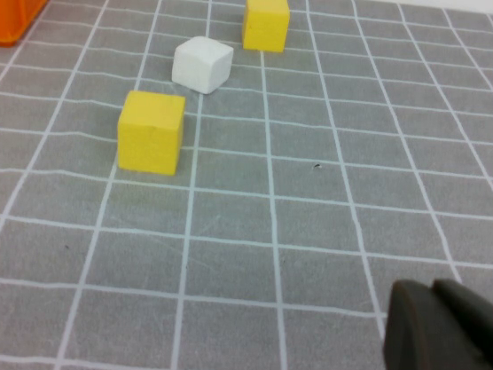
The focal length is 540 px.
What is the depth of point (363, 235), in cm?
31.3
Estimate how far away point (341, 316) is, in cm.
26.9
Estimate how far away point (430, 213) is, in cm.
33.5
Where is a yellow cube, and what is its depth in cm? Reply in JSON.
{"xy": [151, 119], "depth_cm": 31.6}
